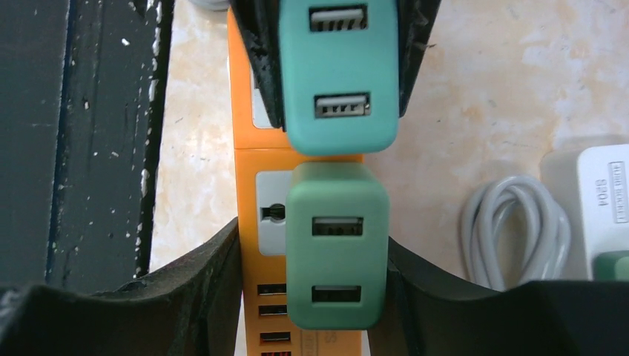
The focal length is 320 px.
Input: If you index the photo as a matrix with rows counted from the top, does the orange power strip sit in an earlier row than the teal USB plug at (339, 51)?
A. yes
B. no
Output: B. no
Input: With one ping from a sonar on the camera, would it pick up the echo off the teal USB plug after the one off the orange power strip?
A. no
B. yes
Output: A. no
